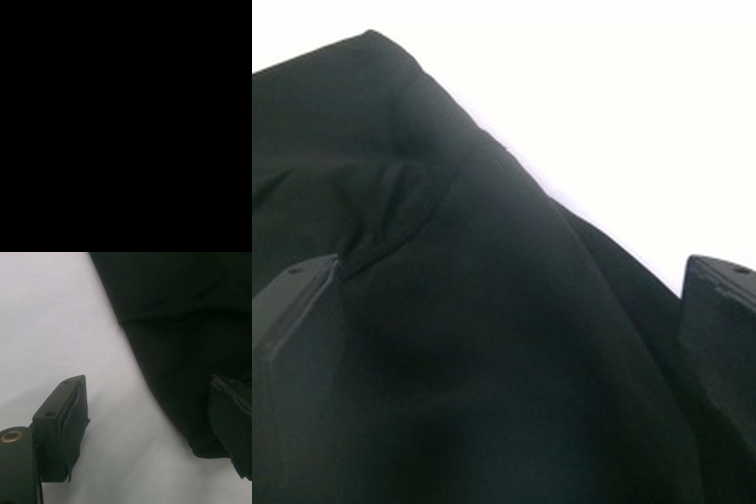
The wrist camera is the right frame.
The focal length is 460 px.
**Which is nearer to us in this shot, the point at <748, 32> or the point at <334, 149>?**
The point at <334, 149>.

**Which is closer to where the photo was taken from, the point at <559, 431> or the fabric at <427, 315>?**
The point at <559, 431>.

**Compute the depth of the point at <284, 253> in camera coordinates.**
162 mm.

